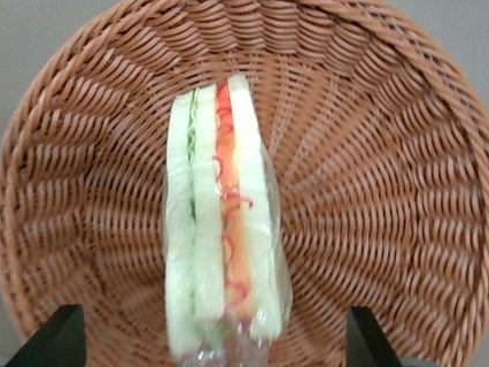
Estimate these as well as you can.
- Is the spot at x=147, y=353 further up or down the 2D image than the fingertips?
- down
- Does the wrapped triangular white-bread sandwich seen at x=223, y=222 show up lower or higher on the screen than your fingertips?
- higher
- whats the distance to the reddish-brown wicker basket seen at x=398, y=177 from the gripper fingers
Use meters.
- approximately 0.170 meters
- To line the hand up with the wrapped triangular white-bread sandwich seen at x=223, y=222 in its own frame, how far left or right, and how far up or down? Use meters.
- left by 0.001 meters, up by 0.023 meters
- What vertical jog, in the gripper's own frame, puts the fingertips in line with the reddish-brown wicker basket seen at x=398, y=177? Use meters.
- up by 0.027 meters
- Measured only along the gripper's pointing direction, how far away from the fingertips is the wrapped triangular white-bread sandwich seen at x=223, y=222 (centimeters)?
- approximately 4.1 centimeters
